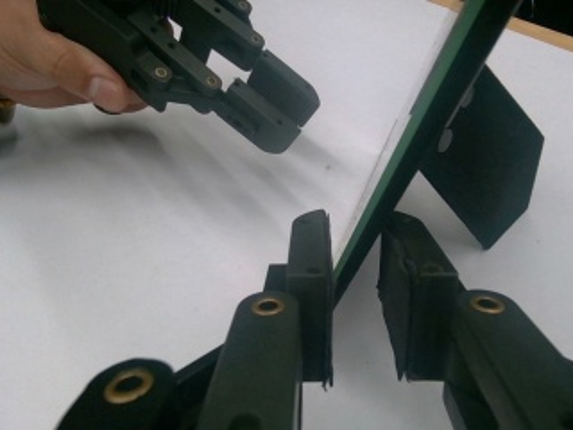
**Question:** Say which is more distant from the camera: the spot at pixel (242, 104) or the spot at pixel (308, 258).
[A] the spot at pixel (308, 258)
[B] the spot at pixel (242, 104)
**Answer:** B

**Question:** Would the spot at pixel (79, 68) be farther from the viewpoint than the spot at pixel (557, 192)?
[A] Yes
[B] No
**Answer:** B

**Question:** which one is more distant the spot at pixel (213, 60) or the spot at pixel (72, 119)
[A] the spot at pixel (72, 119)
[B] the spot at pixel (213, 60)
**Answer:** B

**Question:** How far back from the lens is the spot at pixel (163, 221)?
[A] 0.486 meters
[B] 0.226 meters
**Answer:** B

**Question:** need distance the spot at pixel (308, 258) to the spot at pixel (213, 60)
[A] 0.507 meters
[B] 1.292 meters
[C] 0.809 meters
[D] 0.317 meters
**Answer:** D

